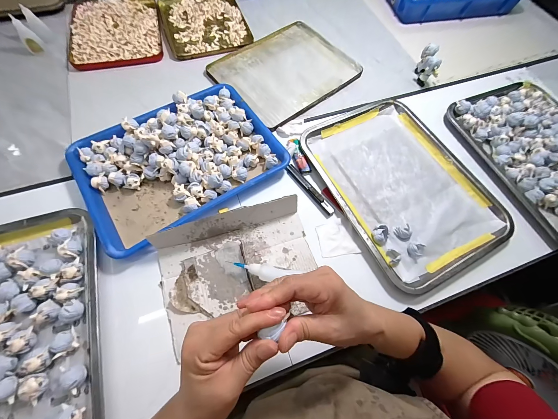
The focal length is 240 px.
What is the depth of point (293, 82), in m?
0.537
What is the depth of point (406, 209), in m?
0.421
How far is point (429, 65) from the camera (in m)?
0.524
